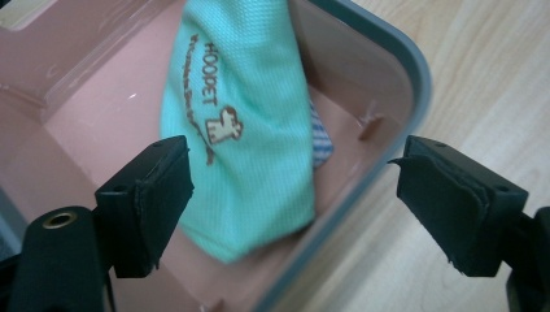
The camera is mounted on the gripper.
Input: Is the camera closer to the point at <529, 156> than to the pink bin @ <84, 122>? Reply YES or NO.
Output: YES
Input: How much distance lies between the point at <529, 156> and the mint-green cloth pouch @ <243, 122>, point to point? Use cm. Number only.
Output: 20.2
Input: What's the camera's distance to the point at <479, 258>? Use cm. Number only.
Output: 7.0
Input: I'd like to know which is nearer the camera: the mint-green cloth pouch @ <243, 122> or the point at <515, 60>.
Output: mint-green cloth pouch @ <243, 122>
